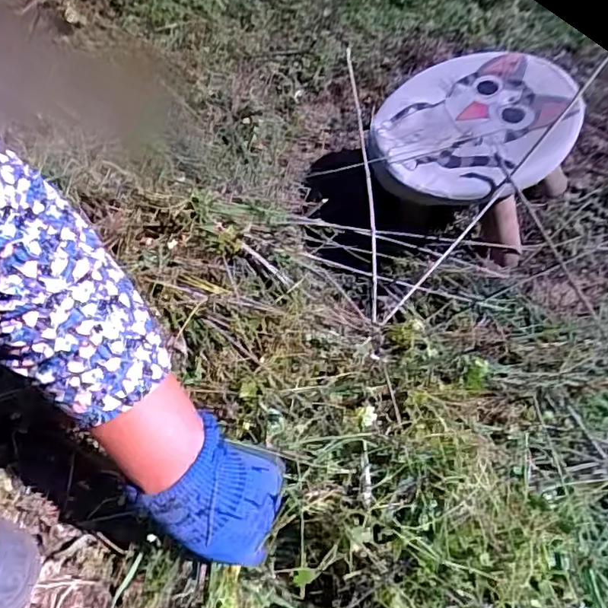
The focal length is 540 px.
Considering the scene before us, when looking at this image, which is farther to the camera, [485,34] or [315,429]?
[485,34]

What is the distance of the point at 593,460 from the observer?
49.6 centimetres

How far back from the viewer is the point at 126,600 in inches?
17.91

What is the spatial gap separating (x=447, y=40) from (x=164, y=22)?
1.883 ft

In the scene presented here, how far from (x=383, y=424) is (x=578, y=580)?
193 millimetres

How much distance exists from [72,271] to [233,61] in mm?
804

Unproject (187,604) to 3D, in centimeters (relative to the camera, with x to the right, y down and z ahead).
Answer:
(-9.5, 24.7, 44.9)

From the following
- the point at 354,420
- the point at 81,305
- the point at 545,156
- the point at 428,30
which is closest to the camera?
the point at 81,305

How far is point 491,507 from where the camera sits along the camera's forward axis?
41.5 centimetres

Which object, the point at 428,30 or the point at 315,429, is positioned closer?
the point at 315,429

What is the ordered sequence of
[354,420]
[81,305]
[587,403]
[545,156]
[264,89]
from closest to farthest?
[81,305]
[354,420]
[587,403]
[545,156]
[264,89]

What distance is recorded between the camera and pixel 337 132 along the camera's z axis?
37.16 inches

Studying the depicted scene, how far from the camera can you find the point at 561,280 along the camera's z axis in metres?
0.695

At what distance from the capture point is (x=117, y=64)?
3.362 feet

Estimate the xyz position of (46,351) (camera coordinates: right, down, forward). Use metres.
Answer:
(-0.156, 0.029, 0.330)

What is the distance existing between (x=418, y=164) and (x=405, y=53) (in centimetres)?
52.1

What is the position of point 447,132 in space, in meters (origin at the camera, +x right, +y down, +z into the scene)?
(0.183, -0.218, 0.684)

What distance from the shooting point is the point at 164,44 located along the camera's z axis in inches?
42.36

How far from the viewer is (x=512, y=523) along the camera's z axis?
420mm

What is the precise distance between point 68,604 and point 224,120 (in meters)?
0.728

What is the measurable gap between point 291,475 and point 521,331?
0.349 m

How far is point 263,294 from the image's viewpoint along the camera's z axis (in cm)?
61.6
